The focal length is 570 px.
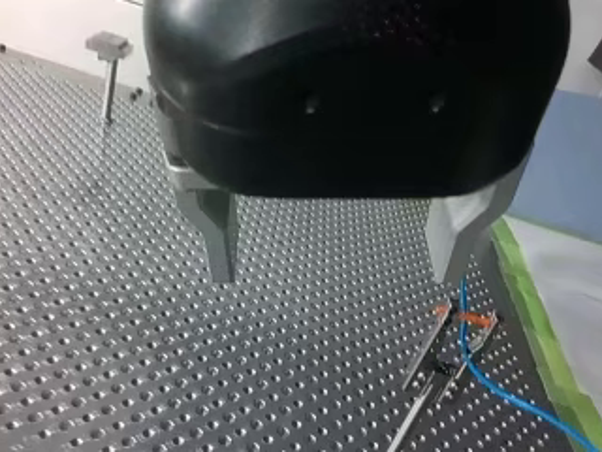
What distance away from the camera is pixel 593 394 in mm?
569

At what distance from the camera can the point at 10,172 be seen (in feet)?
1.928

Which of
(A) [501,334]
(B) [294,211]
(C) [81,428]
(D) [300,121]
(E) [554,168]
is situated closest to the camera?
(D) [300,121]

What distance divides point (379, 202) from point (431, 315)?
0.825 feet

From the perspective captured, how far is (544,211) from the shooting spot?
102.5 cm

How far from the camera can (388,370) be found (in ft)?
1.649

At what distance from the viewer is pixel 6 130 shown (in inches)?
25.86

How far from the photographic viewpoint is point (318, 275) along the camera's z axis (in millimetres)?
601

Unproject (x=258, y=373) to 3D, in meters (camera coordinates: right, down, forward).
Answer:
(-0.034, 0.117, 0.449)

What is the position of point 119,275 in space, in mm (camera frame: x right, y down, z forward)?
(-160, 44, 500)

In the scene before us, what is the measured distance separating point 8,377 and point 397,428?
0.934 feet

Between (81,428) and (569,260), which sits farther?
(569,260)

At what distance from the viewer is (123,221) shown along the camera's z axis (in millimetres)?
574

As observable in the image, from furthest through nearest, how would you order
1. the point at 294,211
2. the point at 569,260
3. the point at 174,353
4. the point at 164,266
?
the point at 569,260 > the point at 294,211 > the point at 164,266 > the point at 174,353

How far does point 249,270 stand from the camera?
0.571m

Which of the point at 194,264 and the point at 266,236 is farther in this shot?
the point at 266,236

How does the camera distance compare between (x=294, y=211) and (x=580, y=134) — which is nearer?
(x=294, y=211)

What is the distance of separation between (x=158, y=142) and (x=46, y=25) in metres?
0.800

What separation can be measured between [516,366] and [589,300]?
0.269 meters

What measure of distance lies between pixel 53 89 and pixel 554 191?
865mm

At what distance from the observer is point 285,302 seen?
0.543 metres

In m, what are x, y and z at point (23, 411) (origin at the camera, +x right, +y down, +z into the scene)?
(-0.175, 0.117, 0.357)

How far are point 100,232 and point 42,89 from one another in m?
0.352
